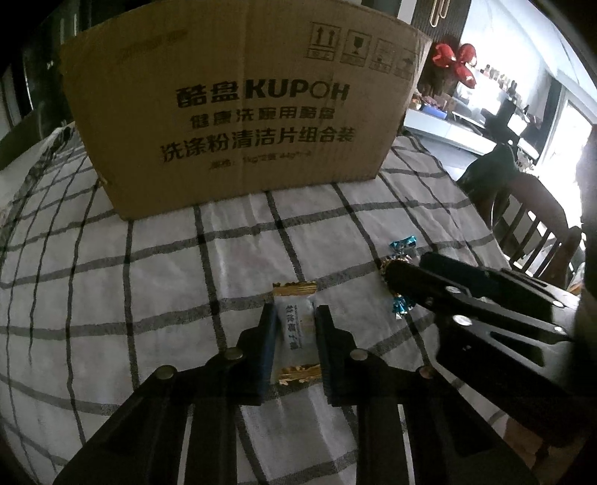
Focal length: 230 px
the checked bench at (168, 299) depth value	12 centimetres
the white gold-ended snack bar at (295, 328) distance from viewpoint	12 centimetres
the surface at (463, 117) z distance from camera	185 centimetres
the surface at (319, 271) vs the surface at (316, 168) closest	The surface at (319, 271)
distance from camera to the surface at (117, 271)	12 centimetres
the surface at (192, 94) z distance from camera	9 centimetres
